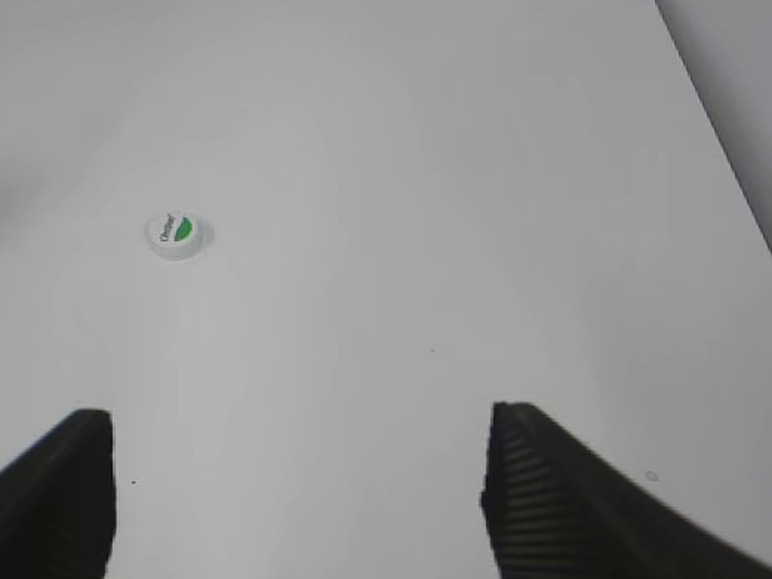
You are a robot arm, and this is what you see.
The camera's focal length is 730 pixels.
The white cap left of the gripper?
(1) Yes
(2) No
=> (1) Yes
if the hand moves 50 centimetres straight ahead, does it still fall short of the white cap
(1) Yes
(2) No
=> (2) No
